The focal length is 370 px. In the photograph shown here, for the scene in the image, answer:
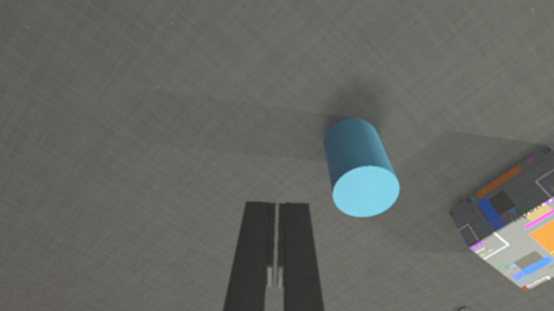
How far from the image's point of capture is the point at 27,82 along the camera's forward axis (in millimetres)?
278

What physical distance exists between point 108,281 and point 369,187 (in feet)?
1.06

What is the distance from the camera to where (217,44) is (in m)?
0.26

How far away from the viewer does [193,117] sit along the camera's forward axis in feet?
0.97

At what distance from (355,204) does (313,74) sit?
0.329ft

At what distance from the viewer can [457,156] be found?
314 millimetres

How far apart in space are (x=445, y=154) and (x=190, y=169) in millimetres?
221

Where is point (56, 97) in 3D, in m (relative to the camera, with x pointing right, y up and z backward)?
(-0.173, 0.045, -0.285)

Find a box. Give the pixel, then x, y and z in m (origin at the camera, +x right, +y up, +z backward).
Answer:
(527, 220), at (0.199, -0.051, -0.292)

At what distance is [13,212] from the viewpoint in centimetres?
35.4

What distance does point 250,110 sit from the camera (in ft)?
0.95

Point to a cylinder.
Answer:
[358,168]

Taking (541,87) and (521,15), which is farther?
(541,87)

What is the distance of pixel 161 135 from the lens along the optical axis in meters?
0.30

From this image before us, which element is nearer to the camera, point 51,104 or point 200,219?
point 51,104

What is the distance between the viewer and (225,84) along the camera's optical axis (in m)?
0.28

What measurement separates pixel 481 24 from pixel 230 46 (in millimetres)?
175

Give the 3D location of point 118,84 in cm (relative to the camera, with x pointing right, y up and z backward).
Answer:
(-12.2, 5.5, -27.8)
